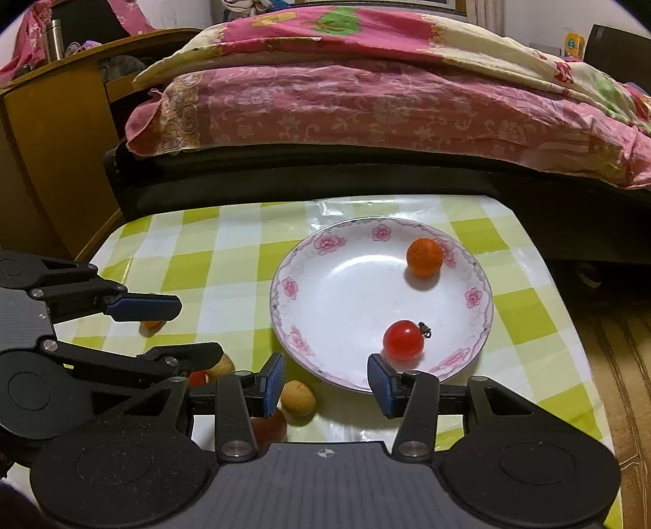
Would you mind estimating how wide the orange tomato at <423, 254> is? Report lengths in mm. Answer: The orange tomato at <423, 254>: about 35 mm.
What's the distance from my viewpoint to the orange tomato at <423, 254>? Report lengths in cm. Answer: The depth is 26.2 cm.
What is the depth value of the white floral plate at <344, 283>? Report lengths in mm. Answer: 283 mm from the camera.
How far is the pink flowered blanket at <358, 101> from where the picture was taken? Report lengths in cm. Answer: Depth: 30.8 cm.
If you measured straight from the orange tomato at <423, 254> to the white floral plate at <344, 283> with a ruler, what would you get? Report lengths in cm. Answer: I'd say 7.8 cm.
